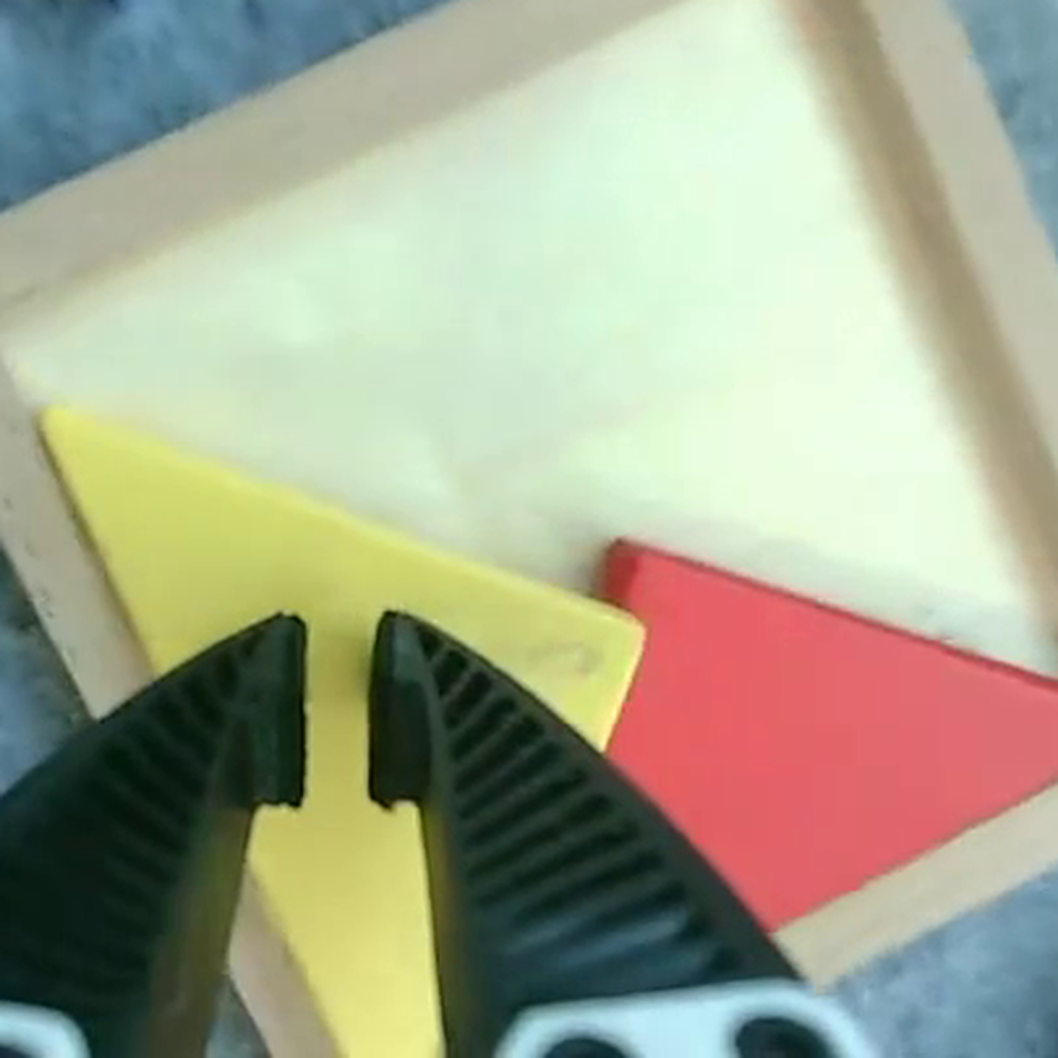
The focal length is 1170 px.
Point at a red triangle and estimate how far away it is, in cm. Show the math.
Position in the image: (826, 719)
Edge pixels: (789, 924), (883, 625)
Size in the image = sqrt((883 - 789)^2 + (924 - 625)^2) = 313 px
True size ≈ 3.6 cm
Distance from the camera = focal length * true size / size in the image = 1170 * 3.6 / 313 = 13.5 cm
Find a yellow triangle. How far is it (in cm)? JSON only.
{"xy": [280, 562], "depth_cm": 12.5}
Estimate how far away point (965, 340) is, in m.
0.13
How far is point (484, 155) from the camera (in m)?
0.13
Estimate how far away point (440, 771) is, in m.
0.10
